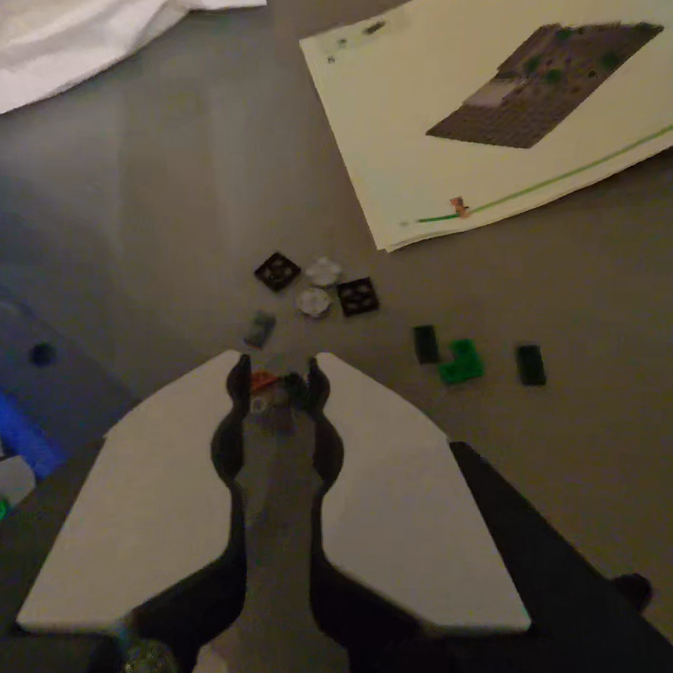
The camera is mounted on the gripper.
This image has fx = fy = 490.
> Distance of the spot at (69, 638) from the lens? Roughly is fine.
5 cm
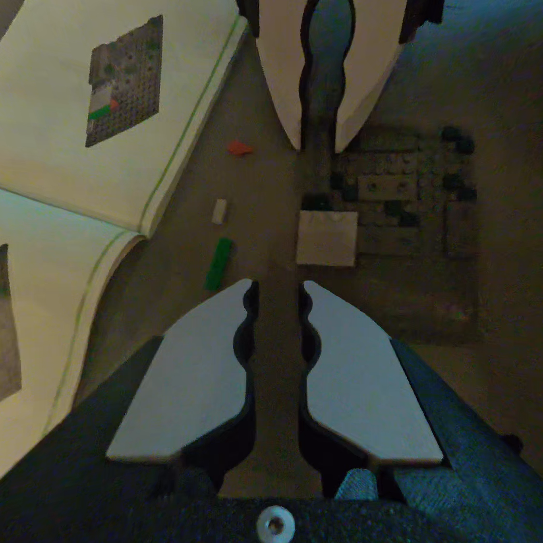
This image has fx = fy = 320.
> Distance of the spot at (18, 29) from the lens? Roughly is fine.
27 cm
